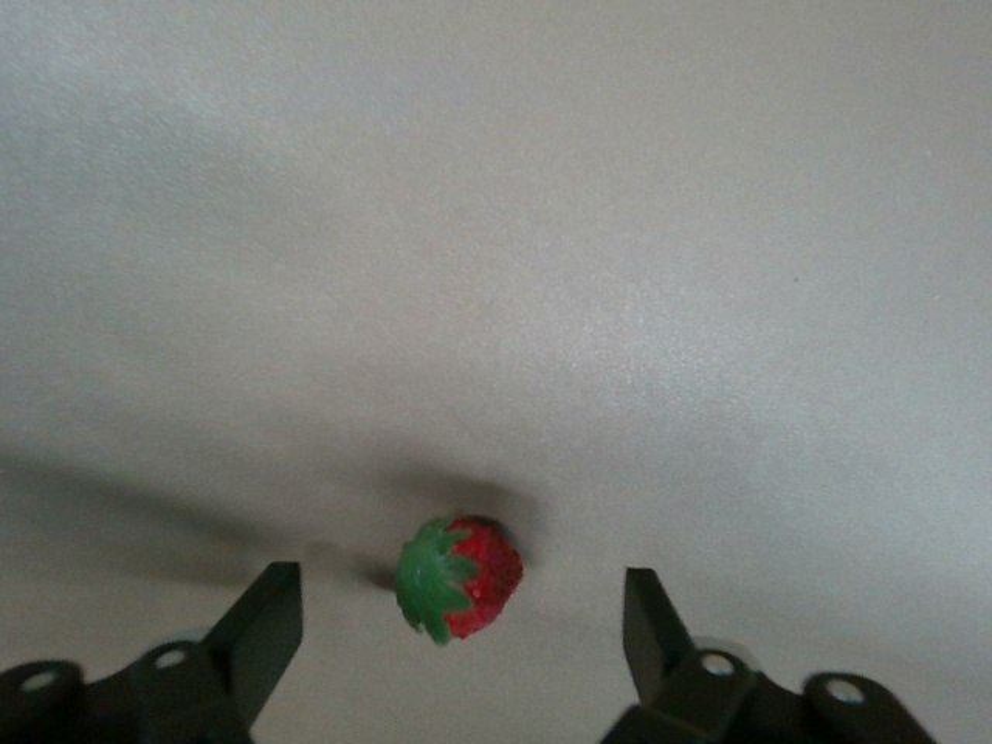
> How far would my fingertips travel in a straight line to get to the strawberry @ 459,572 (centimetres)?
1.7
